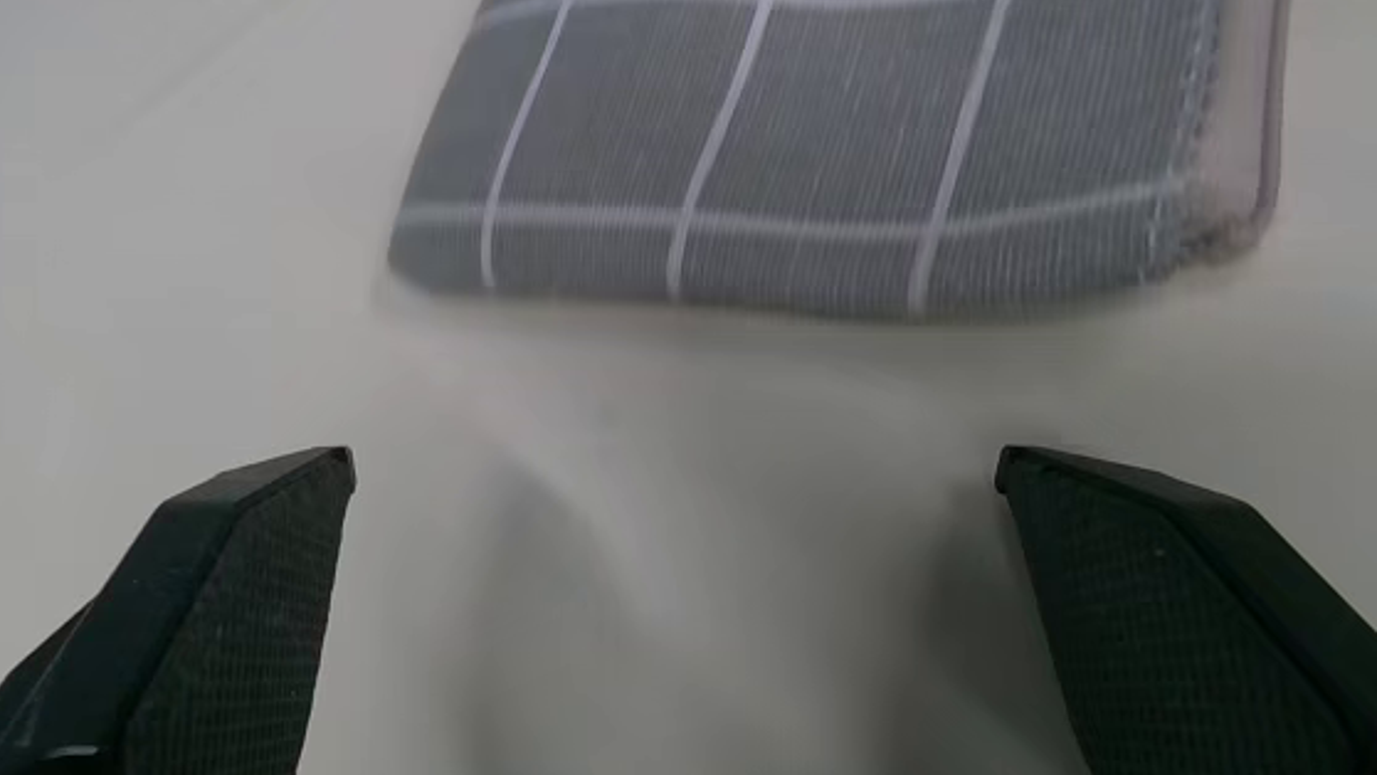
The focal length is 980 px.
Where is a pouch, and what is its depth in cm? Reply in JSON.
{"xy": [860, 58], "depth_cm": 12.9}
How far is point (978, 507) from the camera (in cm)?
10.3
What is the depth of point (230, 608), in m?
0.071
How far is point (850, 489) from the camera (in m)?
0.110
